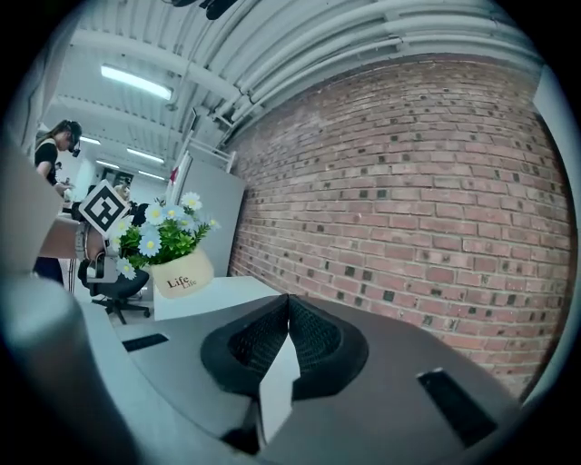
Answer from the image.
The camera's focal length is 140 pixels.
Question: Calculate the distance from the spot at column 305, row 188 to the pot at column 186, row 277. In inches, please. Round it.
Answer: About 29 in apart.

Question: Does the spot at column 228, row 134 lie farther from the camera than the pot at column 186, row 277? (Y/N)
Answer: Y

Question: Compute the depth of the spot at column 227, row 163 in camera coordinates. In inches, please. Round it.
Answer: The spot at column 227, row 163 sits about 62 in away.

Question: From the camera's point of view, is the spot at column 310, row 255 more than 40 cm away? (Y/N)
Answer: Y

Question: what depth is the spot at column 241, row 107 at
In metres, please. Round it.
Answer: 1.28 m from the camera.

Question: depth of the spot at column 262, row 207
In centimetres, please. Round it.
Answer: 104 cm or so.

